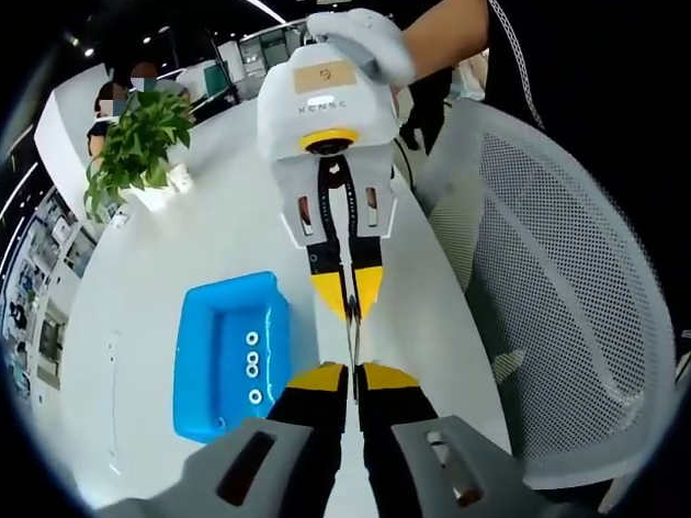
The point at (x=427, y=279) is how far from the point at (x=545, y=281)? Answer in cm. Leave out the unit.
13.0
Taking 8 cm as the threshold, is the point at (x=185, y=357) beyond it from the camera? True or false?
True.
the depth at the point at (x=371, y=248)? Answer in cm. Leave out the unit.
15.8
